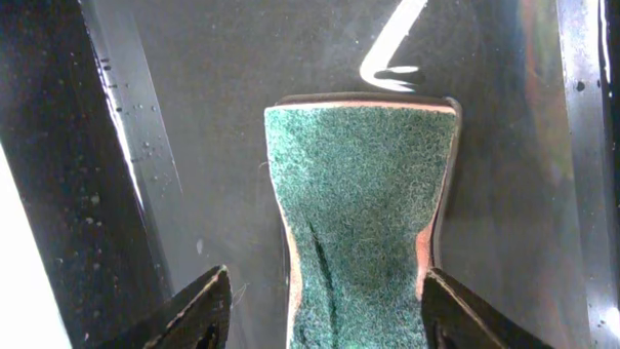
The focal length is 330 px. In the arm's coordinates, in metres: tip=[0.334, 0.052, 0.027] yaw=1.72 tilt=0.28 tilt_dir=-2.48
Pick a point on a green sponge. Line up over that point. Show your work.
Green sponge: at (359, 205)
Where the gripper would land: (327, 272)
Offset right in the image ≈ 0.008 m
Offset up in the image ≈ 0.022 m
Image right, in the arm's axes = (cos(yaw), sin(yaw)) = (cos(1.72), sin(1.72)) = (-0.149, 0.989)
Image up, in the arm's axes = (-sin(yaw), cos(yaw)) = (-0.989, -0.149)
Move = offset right × image right + offset up × image up = 0.008 × (-0.149, 0.989) + 0.022 × (-0.989, -0.149) = (-0.023, 0.005) m
Target = tip + move = (0.334, 0.052) + (-0.023, 0.005) = (0.311, 0.057) m
Length of the move = √((-0.023)² + 0.005²) = 0.024 m
Lined up before moving (within 0.02 m)? 0.024 ≥ 0.02, so no
